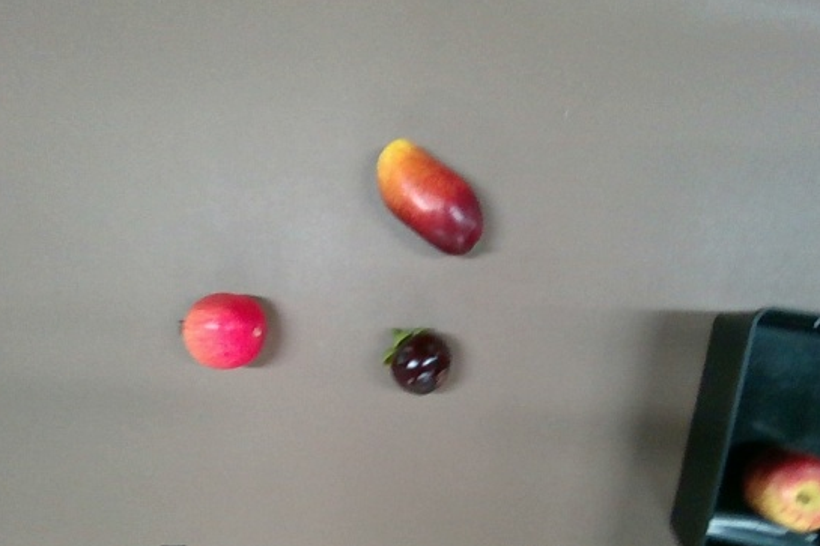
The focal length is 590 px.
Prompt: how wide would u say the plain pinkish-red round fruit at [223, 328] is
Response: 0.08 meters

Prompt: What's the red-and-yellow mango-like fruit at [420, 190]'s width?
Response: 0.06 meters

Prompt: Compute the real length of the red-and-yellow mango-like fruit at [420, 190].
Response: 0.12 meters

